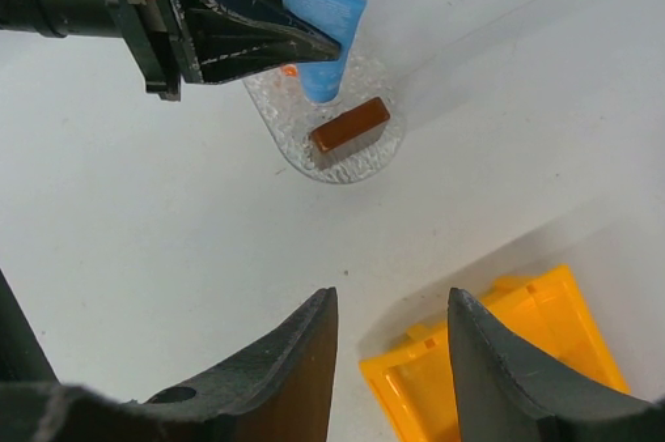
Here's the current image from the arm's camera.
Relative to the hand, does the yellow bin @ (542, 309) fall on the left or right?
Right
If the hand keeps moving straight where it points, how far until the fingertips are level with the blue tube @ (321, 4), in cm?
~17 centimeters
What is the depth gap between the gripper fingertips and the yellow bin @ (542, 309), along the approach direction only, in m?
~0.15 meters
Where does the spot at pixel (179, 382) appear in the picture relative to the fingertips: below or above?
Below
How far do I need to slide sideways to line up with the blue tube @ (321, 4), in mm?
Left by 36 millimeters
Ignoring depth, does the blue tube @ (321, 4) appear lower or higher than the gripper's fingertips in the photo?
Higher
